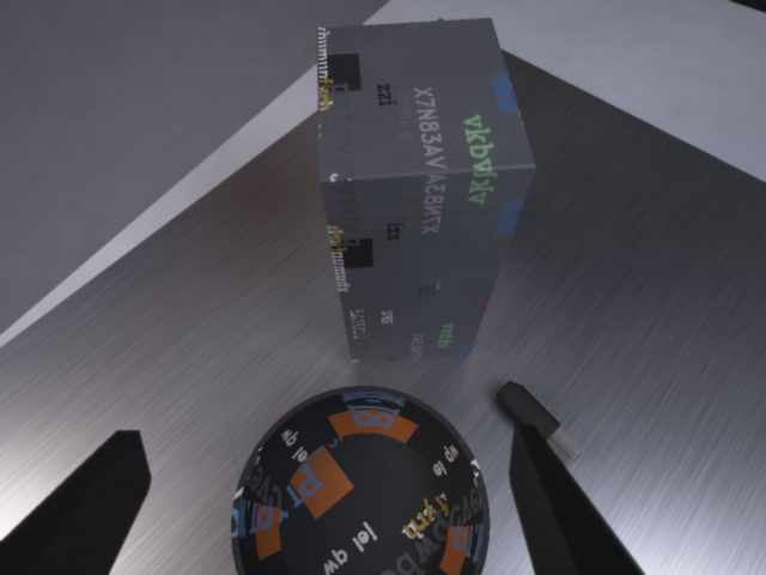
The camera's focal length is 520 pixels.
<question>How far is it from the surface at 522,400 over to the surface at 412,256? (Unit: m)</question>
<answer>Approx. 0.107m</answer>
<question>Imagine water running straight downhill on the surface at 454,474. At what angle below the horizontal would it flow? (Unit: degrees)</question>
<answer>Approx. 68 deg</answer>
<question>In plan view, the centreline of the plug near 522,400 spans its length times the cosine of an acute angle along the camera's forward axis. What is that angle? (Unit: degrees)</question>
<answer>Approx. 38 deg</answer>
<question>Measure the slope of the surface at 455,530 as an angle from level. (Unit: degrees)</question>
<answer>Approx. 61 deg</answer>
